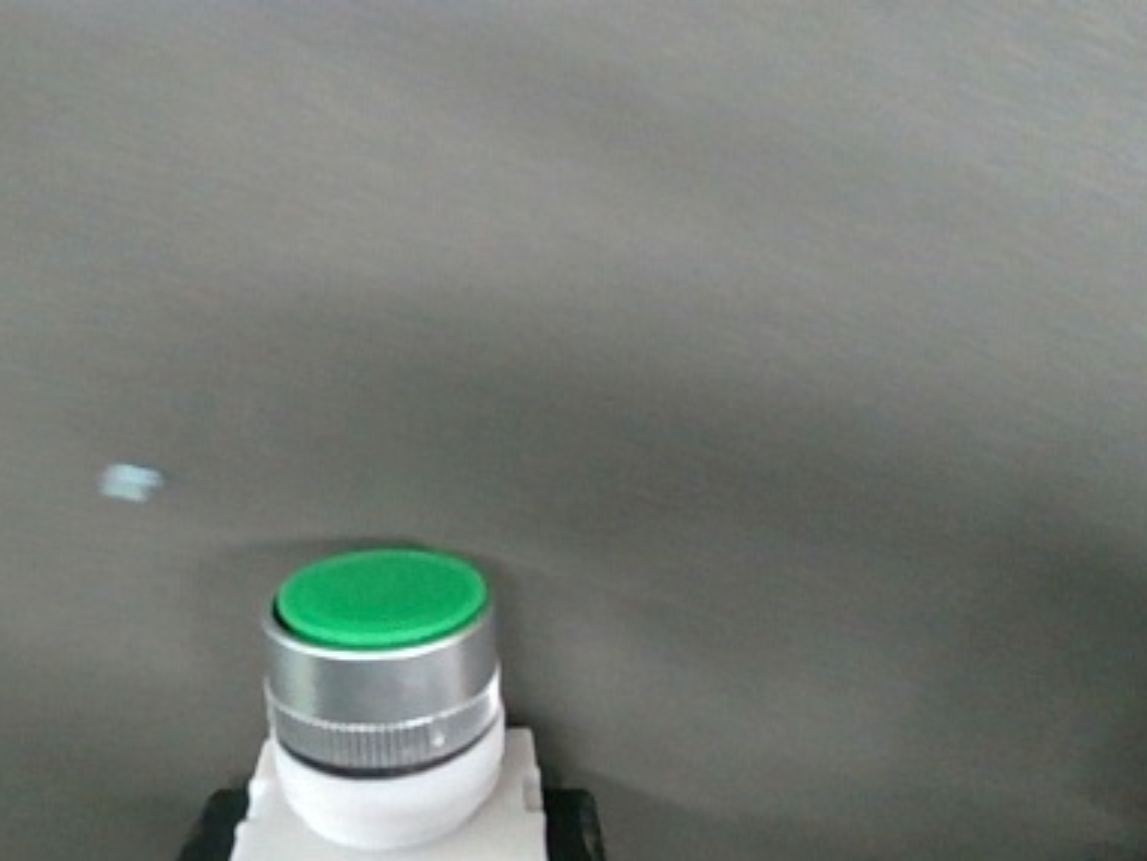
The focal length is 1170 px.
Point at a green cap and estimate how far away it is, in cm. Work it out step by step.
Location: (364, 598)
Edges: (277, 600), (487, 600)
Size in pixels = 487 - 277 = 210 px
Real size: about 2.4 cm
Depth = focal length * real size / size in pixels = 1170 * 2.4 / 210 = 13.4 cm
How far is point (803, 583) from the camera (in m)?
0.151
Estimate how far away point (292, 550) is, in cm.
15.0
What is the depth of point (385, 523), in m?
0.148
